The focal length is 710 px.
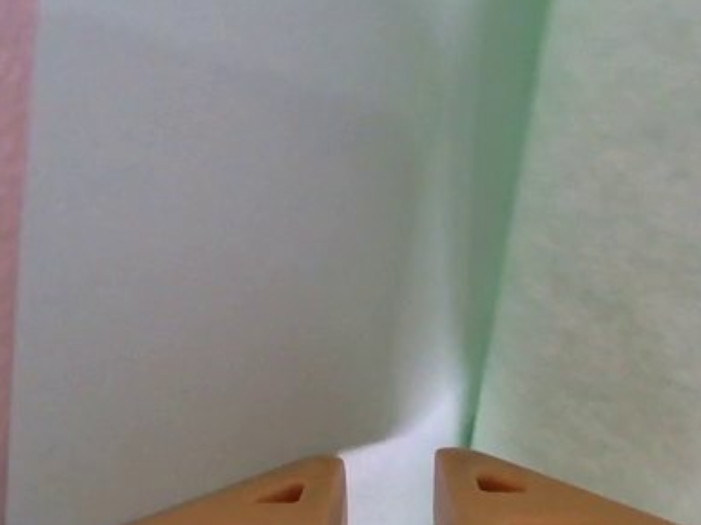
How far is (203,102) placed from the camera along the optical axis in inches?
2.26

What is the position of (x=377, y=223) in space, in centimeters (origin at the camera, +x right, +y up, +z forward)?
(0.3, 0.4, 7.9)

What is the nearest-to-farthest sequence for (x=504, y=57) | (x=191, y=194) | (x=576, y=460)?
(x=191, y=194)
(x=504, y=57)
(x=576, y=460)

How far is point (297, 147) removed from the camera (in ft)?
0.217

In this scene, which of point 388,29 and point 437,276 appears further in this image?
point 437,276

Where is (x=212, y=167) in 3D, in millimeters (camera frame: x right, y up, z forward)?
(-12, 8, 61)

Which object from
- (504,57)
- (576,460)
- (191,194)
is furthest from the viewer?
(576,460)

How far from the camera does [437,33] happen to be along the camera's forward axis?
0.241 ft

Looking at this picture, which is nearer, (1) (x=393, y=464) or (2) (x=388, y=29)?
(2) (x=388, y=29)

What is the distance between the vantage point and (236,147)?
6.2 cm

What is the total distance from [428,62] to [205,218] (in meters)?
0.029

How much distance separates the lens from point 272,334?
0.076 metres

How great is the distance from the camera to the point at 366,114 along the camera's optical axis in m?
0.071

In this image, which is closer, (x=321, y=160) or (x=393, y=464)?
(x=321, y=160)

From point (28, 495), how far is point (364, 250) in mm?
40

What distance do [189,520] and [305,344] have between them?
0.022 meters

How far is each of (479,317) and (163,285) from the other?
2.15 inches

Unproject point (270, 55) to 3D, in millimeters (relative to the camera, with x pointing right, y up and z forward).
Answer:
(-7, 18, 60)

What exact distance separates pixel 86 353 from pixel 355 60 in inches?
1.43

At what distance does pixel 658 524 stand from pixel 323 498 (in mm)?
35

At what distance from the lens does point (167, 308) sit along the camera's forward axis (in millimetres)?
66

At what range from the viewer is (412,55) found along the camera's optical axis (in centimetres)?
7.2

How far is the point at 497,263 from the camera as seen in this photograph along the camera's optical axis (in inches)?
3.99
